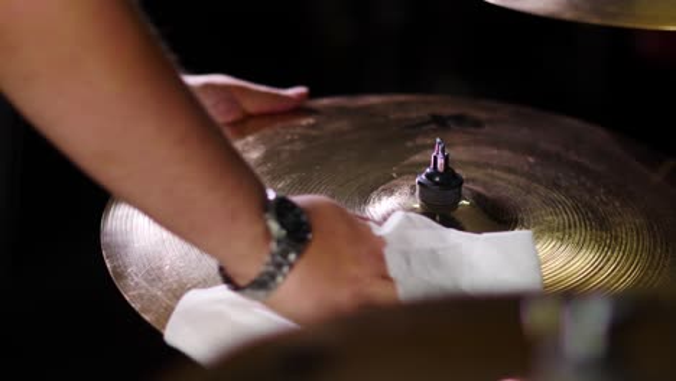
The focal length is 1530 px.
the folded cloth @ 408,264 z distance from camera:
1163 mm
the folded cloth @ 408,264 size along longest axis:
290 mm
